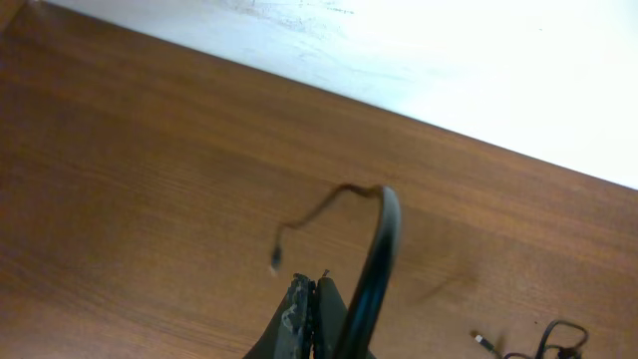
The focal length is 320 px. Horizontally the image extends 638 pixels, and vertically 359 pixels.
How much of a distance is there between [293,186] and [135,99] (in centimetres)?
28.8

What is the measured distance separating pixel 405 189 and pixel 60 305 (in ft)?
1.648

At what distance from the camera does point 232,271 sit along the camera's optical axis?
1.473 feet

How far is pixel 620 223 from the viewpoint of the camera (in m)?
0.530

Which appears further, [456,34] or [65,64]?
[65,64]

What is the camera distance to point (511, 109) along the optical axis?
45.7 cm

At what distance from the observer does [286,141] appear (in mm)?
513

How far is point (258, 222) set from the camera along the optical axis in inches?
18.57

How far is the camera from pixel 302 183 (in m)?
0.495

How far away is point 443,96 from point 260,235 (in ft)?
1.101

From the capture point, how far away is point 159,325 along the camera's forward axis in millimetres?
421

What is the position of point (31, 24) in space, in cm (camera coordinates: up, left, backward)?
(25.6, 47.4, -52.8)

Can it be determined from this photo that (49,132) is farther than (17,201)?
Yes

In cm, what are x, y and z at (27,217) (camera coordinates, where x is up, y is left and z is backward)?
(-5.2, 40.4, -44.2)

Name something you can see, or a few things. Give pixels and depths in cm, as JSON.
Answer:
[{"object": "white wall", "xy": [449, 70], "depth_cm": 42.3}]

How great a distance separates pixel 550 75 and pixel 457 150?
0.592 feet

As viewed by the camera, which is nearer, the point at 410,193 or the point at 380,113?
the point at 410,193

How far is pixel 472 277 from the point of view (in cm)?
47.9
